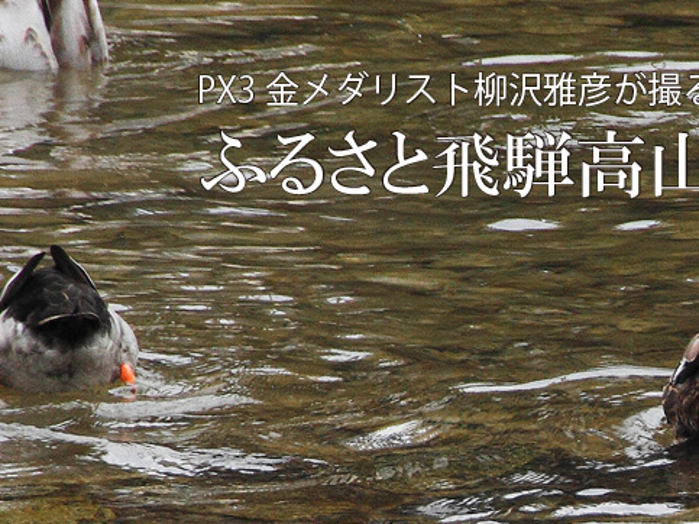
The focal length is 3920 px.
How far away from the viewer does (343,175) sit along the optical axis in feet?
61.6

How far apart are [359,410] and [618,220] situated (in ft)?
16.5

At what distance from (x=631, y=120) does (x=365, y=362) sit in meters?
7.24

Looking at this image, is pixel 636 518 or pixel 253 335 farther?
pixel 253 335

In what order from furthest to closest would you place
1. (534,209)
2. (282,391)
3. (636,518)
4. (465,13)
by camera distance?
(465,13)
(534,209)
(282,391)
(636,518)

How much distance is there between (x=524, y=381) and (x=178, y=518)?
9.25 feet

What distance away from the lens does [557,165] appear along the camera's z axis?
19026 millimetres

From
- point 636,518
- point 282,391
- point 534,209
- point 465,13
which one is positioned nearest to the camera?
point 636,518

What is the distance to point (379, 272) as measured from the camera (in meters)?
15.7

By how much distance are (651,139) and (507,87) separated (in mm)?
1869

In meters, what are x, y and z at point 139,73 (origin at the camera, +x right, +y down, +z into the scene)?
(-1.23, -1.11, 22.97)

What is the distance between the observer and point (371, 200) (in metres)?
18.0

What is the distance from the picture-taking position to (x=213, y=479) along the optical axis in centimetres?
1129

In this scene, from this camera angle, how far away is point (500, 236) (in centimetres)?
1687

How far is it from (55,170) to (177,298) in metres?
3.98

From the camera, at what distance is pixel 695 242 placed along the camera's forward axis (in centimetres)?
1663

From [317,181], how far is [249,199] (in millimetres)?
781

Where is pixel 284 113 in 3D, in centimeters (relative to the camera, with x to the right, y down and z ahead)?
(-35, -79, 2088)

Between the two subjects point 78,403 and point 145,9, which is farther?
point 145,9

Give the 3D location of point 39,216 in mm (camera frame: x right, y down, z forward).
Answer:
(-1368, -201, 17294)

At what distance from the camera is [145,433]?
1238 cm

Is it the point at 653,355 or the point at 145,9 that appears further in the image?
the point at 145,9

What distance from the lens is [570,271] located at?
15.8 m
